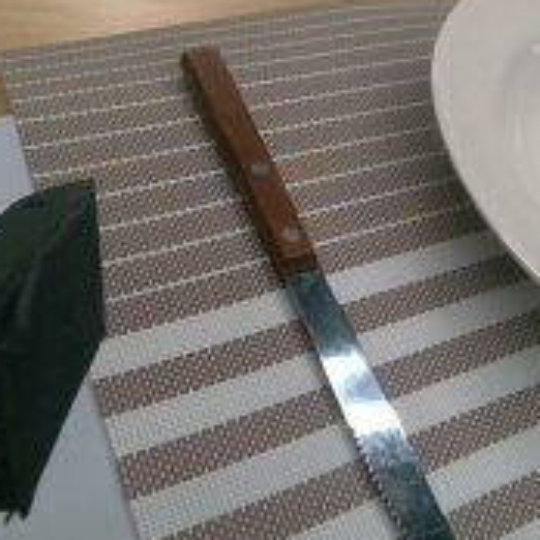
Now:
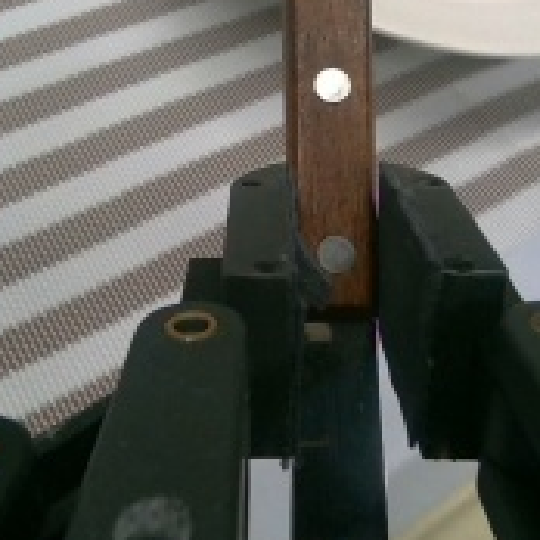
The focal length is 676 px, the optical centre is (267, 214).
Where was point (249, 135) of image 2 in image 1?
[530, 470]
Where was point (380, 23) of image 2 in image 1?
out of view
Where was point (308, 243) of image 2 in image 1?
out of view
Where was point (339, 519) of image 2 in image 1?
out of view
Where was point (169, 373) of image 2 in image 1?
on the gripper
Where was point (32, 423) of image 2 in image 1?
out of view
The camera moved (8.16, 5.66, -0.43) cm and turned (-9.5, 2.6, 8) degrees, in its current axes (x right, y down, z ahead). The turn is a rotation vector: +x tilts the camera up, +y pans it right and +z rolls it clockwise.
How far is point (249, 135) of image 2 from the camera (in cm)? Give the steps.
Match in image 1: (530, 470)
Lens distortion: small
With the camera's turn undone = (530, 470) rotated by (9.5, -2.6, -8) degrees = (509, 312)
Shift in x = 509 − 249 = 260 px
Pixels from centre = 509 − 267 = 242 px
Depth = (focal length × move right − pixels from centre × move ahead) ÷ shift = (676 × 8.16 − 242 × (-0.43)) ÷ 260 = (5516.16 − (-104.06)) ÷ 260 = 5620.22 ÷ 260 = 21.6 cm
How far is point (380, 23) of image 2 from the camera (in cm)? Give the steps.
Match in image 1: out of view, so can't triangulate
Depth by eye ≈ 20.2 cm
